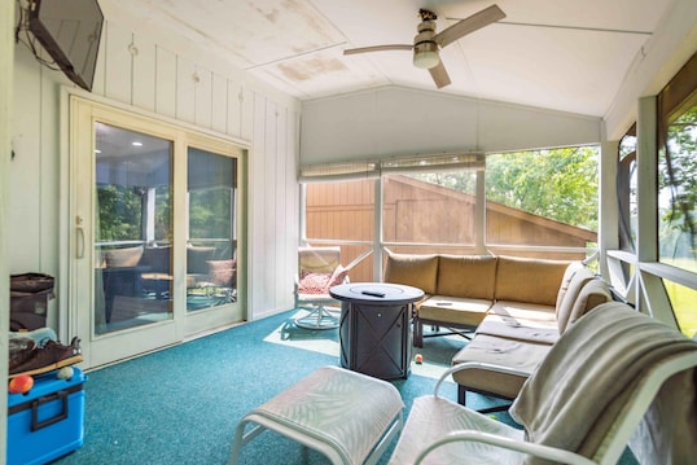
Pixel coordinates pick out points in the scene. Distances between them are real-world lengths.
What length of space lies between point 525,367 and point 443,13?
2.39m

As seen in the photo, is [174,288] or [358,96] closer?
[174,288]

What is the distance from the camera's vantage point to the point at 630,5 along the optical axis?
5.95 feet

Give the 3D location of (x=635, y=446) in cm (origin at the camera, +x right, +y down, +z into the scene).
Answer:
(93, 69, 111)

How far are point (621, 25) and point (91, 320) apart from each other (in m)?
4.22

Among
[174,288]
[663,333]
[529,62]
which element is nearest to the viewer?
[663,333]

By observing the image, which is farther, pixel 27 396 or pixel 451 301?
pixel 451 301

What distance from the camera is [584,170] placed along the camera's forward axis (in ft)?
12.4

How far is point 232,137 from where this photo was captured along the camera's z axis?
3960 mm

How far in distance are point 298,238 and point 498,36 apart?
3.62 metres

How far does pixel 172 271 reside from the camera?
342cm

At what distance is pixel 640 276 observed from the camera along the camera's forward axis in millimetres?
2323

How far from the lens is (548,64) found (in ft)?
8.95

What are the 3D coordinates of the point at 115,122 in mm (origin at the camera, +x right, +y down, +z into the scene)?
(-1982, -939, 2933)

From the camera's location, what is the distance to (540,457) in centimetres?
94

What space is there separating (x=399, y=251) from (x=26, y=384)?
3.84m

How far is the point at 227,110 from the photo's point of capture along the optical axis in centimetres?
393

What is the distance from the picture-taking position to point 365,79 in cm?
439

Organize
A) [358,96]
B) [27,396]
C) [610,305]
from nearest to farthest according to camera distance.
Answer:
[610,305] → [27,396] → [358,96]

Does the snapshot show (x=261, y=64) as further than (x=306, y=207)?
No

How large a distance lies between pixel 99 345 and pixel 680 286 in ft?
13.4

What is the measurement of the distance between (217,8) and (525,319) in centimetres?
371

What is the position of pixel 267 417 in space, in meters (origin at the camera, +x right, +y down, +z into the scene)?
(-0.34, 0.78, 1.44)
